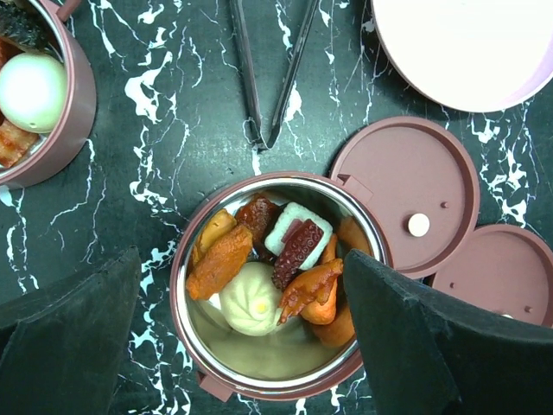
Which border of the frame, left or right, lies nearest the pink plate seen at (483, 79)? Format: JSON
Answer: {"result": "right"}
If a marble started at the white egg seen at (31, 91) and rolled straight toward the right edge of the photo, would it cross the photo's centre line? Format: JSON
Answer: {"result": "yes"}
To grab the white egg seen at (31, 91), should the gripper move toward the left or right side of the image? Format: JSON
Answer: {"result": "left"}
